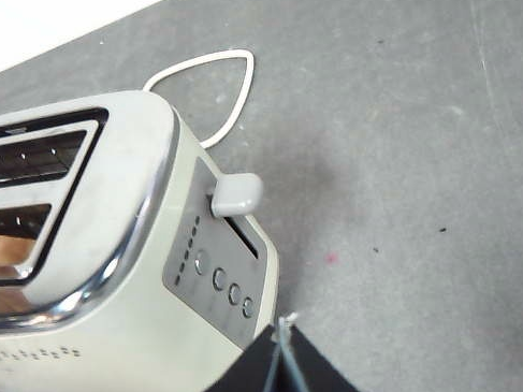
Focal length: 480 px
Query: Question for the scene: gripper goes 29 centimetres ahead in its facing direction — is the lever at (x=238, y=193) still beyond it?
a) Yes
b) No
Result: b)
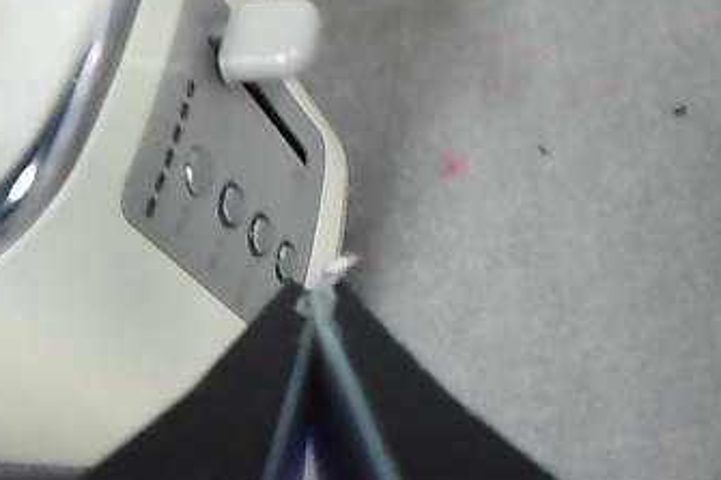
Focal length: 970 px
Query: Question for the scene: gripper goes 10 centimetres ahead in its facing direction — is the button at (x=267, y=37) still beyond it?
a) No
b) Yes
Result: b)
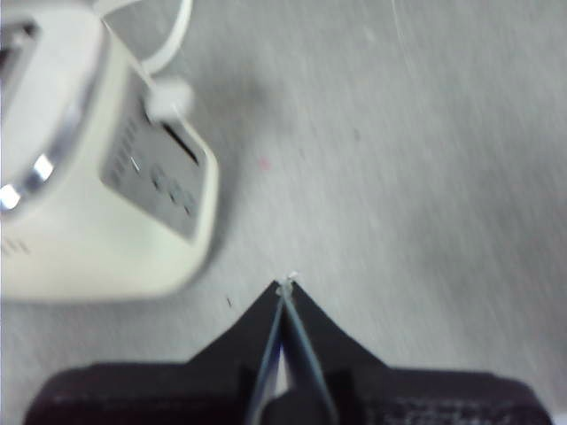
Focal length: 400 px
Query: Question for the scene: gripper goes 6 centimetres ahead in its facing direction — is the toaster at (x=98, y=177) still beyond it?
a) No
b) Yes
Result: b)
